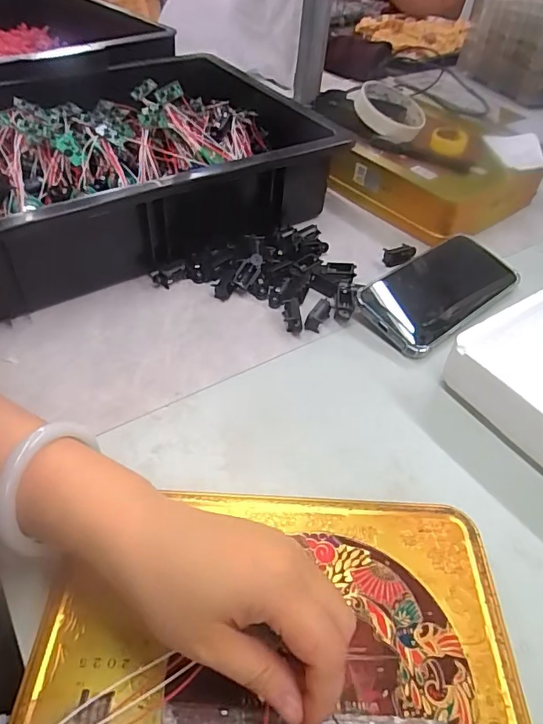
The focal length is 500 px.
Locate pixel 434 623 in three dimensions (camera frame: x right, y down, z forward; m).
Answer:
(0.086, 0.137, 0.263)

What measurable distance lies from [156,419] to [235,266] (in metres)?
0.179

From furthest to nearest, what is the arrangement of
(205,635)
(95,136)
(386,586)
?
(95,136) > (386,586) > (205,635)

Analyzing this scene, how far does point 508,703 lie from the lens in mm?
241

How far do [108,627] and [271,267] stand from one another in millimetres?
318

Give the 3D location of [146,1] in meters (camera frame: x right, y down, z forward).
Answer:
(-0.250, -0.724, 0.992)

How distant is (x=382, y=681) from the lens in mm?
243

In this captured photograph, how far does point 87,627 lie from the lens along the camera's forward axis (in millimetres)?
254

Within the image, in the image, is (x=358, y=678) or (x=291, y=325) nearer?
(x=358, y=678)

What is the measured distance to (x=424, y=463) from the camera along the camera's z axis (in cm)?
34.7

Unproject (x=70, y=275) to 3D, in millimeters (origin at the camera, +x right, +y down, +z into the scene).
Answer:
(-172, -74, 428)

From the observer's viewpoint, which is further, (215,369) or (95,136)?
(95,136)

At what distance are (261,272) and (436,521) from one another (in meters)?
0.259

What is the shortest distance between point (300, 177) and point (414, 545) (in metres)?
0.447

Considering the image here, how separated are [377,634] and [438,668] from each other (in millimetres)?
32

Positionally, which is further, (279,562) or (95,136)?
(95,136)

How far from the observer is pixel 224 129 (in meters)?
0.550

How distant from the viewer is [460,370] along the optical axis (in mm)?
365

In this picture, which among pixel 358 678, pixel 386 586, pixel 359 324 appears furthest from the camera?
pixel 359 324

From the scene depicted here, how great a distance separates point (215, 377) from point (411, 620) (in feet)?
0.700

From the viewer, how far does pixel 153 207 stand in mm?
414

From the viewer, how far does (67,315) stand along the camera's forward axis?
42.8 centimetres

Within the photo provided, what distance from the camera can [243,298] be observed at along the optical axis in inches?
18.04
